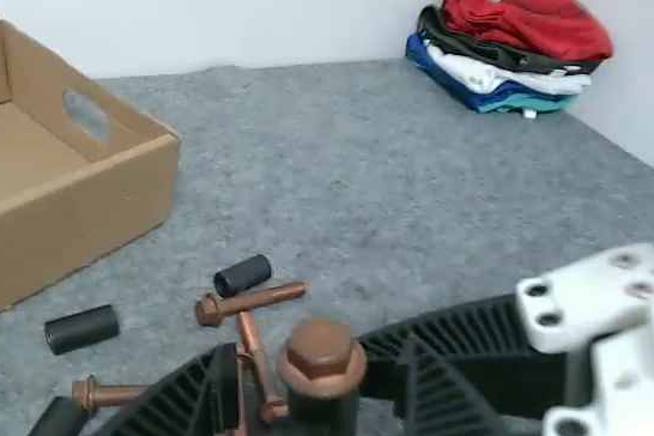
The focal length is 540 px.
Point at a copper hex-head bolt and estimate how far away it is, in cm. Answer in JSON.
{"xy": [322, 362], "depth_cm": 12.1}
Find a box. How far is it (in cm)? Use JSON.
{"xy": [7, 213], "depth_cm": 24.9}
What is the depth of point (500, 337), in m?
0.14
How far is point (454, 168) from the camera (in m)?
0.51
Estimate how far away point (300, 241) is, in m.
0.39
